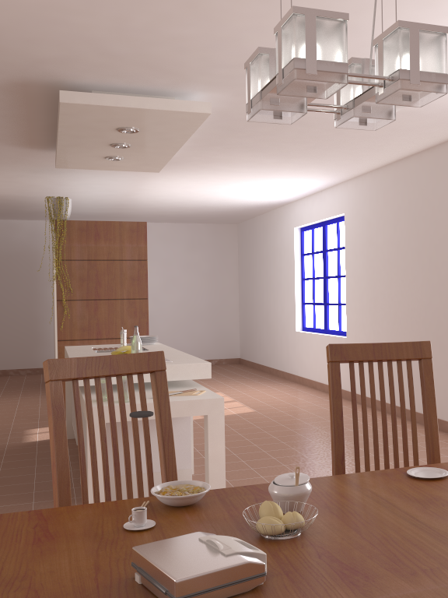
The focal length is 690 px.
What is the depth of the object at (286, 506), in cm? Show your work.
Opposite edges: (243, 514), (318, 514)
True size ≈ 15.0 cm
Apparent size = 318 - 243 = 75 px
Depth = focal length * true size / apparent size = 690 * 15.0 / 75 = 138.0 cm
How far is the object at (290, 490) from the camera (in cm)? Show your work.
Opposite edges: (268, 489), (312, 489)
True size ≈ 9.7 cm
Apparent size = 312 - 268 = 44 px
Depth = focal length * true size / apparent size = 690 * 9.7 / 44 = 152.1 cm
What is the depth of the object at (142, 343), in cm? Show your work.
Opposite edges: (130, 344), (156, 343)
True size ≈ 22.8 cm
Apparent size = sqrt((156 - 130)^2 + (344 - 343)^2) = 26 px
Depth = focal length * true size / apparent size = 690 * 22.8 / 26 = 605.1 cm
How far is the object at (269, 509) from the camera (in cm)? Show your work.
Opposite edges: (258, 512), (283, 512)
True size ≈ 5.0 cm
Apparent size = 283 - 258 = 25 px
Depth = focal length * true size / apparent size = 690 * 5.0 / 25 = 138.0 cm
